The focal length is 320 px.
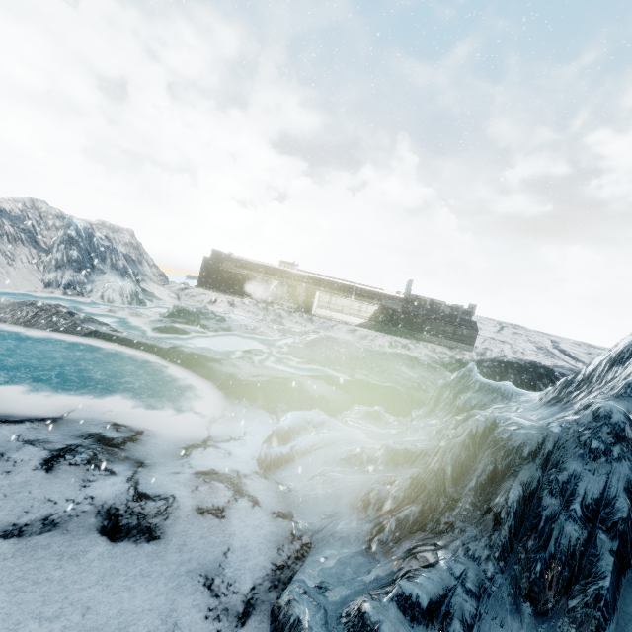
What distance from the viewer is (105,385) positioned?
34.7 ft

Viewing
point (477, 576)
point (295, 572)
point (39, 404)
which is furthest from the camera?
point (39, 404)

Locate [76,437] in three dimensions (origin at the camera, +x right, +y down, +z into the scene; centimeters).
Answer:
(-520, 265, 686)

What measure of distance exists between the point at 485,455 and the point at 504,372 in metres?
21.5

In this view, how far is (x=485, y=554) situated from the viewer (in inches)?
146

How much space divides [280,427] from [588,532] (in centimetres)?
655

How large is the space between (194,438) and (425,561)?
20.5ft

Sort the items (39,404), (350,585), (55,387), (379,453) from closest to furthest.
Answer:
1. (350,585)
2. (379,453)
3. (39,404)
4. (55,387)

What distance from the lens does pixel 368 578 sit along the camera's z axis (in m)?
4.34

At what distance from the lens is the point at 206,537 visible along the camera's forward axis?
16.7 ft

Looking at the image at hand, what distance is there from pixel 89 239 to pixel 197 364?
67.5ft

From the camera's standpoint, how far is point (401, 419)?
9609 mm

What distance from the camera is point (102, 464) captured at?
6113mm

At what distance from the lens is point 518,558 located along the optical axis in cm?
356

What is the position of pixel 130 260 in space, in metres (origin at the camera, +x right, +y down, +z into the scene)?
(-17.93, -5.40, 30.59)

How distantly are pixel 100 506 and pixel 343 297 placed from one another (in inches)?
1254

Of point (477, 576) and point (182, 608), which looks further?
point (182, 608)

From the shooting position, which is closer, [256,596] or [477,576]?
[477,576]

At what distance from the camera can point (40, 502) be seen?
16.5 feet

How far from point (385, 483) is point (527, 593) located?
277cm

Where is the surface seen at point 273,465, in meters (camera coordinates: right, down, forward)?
(-1.00, 3.49, 7.37)

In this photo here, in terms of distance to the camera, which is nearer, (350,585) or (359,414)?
(350,585)

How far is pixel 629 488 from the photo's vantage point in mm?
3645
